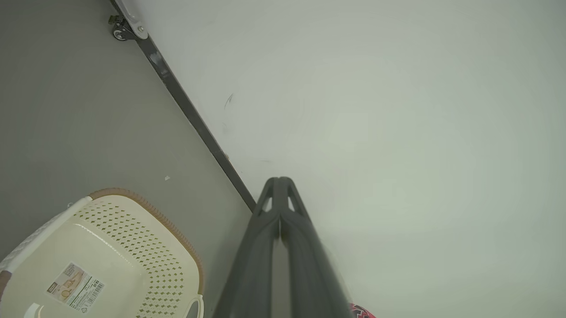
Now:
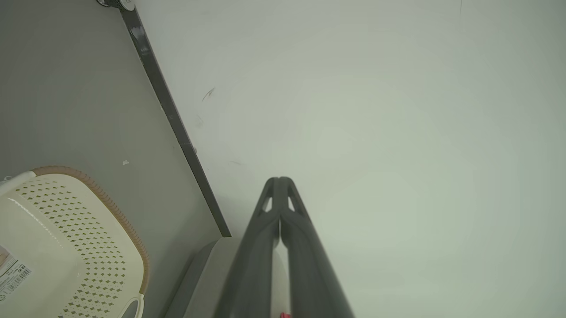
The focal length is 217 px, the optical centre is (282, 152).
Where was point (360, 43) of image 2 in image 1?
[369, 15]
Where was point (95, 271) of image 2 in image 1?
[157, 279]
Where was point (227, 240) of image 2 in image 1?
hidden
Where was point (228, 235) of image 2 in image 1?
hidden
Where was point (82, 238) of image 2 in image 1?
[142, 251]
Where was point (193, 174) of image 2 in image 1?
[229, 179]
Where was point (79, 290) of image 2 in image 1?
[147, 298]
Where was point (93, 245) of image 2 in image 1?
[152, 256]
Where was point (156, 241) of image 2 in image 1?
[206, 246]
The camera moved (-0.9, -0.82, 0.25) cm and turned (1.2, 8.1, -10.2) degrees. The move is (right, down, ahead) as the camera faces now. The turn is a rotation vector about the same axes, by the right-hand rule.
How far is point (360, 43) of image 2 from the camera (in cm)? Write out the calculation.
Same point in image 1: (369, 15)
Lens distortion: small
Corrected for the turn = (369, 15) rotated by (-1.2, -8.1, 10.2) degrees = (355, 42)
Shift in x = 355 - 360 = -5 px, too small to triangulate
Depth ≈ 56.0 cm
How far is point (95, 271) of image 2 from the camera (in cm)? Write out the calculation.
Same point in image 1: (157, 279)
Lens distortion: too large to triangulate
Depth ≈ 39.9 cm
